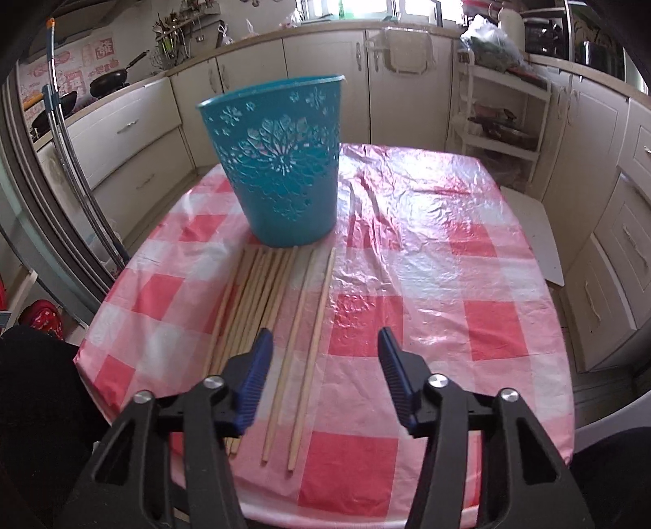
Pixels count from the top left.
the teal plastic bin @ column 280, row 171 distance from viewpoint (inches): 7
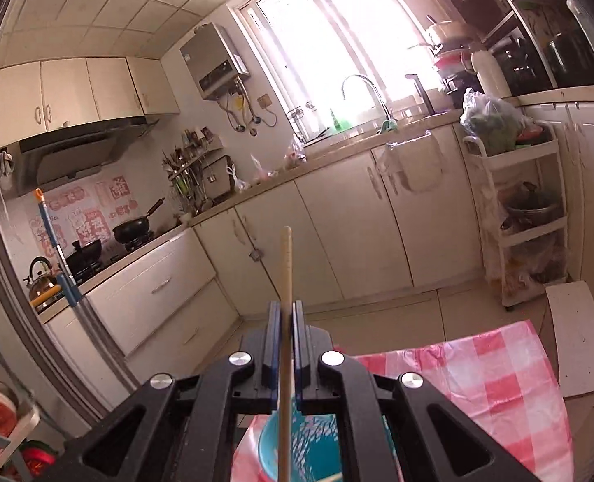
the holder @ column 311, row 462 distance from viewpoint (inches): 8
